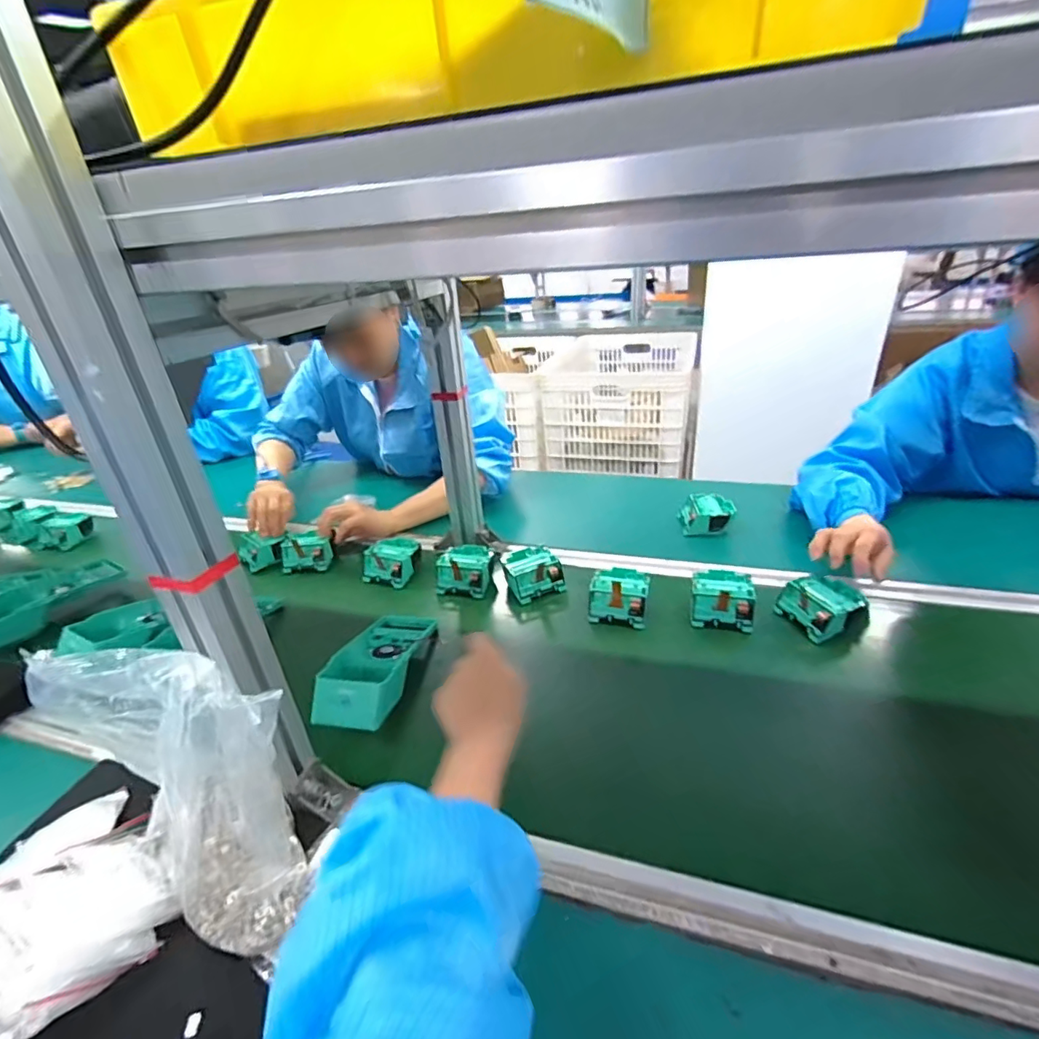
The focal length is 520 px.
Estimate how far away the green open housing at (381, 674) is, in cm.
61.5
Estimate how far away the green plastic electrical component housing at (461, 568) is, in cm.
77.4
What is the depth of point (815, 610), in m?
0.620
